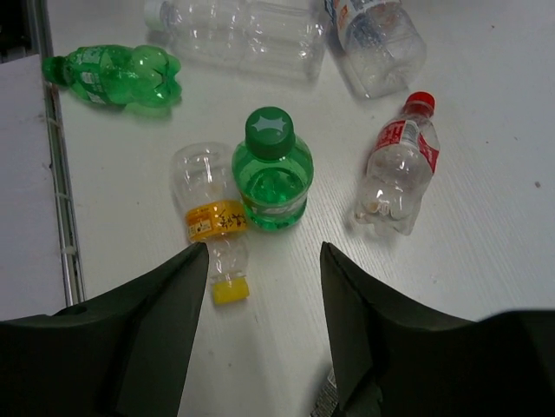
- The red-capped bottle at (394, 174) is where the yellow-capped bottle at (212, 221) has to end up. Which way does it move, left or right? Return JSON.
- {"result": "right"}
- what's the camera-frame offset from the squat green bottle at (270, 170) to the yellow-capped bottle at (212, 221) (left/right, up/down, forward/back)? (Unit: metres) Use signs: + is left and down and forward. Return JSON.
- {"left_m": 0.052, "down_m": 0.036, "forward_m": 0.064}
- Is 0.08 m forward too far, in the sense that the gripper's fingertips would go past the red-capped bottle at (394, 174)? Return JSON.
- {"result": false}
